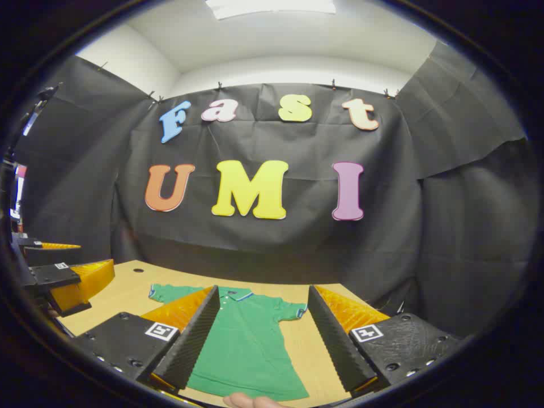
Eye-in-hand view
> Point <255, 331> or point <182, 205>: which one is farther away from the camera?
point <182, 205>
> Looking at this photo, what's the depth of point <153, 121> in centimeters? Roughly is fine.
103 cm
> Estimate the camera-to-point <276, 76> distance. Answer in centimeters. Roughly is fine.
111 cm
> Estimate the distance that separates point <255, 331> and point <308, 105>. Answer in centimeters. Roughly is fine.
131 cm
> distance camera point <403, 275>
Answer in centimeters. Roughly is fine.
66 cm
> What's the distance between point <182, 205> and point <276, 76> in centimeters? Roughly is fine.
131 cm
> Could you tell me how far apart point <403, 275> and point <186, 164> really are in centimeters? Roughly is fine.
135 cm
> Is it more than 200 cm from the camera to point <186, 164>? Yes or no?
no
